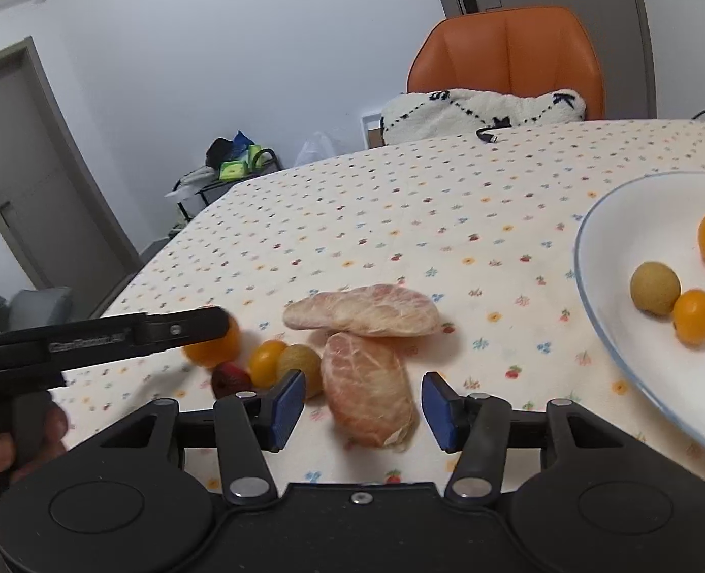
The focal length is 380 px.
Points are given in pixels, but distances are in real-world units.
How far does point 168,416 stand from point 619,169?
36.3 cm

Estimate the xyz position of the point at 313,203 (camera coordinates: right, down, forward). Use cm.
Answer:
(-4.3, -9.0, 40.7)

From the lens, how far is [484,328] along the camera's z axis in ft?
0.64

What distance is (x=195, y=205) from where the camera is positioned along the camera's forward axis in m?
2.07

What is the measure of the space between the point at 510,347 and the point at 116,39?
8.529 ft

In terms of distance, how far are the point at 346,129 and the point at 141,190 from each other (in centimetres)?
161.5

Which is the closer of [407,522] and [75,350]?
[407,522]

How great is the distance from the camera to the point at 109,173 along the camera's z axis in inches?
90.15

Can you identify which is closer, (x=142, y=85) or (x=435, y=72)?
(x=435, y=72)

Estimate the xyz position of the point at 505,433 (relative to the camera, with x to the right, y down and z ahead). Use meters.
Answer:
(0.034, 0.032, 0.074)

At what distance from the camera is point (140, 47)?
1631 millimetres

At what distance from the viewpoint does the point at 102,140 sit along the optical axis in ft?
7.03

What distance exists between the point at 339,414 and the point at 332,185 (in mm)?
325

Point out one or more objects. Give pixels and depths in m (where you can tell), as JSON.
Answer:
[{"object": "peeled pomelo segment", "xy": [370, 394], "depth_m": 0.160}, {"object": "small orange fruit", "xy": [696, 317]}, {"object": "yellowish fruit", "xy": [302, 364]}, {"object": "white bowl", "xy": [620, 353], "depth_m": 0.112}, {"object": "small yellow-green fruit", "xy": [654, 288], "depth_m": 0.138}, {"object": "red fruit", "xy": [229, 379], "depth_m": 0.198}]

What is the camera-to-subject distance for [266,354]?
20.3cm

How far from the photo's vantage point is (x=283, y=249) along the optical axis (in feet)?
1.13

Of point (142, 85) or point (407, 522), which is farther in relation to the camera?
point (142, 85)

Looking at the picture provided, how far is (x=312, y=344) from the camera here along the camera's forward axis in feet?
0.75
